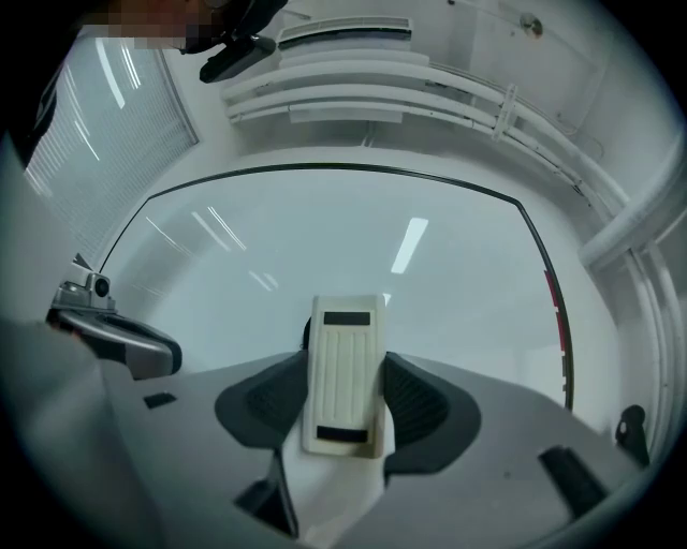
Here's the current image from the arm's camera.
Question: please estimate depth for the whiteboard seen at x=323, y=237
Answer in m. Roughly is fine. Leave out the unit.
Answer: 0.19

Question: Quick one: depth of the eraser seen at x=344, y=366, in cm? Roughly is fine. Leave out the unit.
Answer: 9

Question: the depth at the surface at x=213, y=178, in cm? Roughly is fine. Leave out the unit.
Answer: 31

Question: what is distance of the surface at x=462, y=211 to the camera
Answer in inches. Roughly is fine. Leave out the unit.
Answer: 8

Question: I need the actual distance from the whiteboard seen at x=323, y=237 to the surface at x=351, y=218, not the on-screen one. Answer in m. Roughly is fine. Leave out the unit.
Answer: 0.05

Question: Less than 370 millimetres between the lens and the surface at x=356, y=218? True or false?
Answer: True

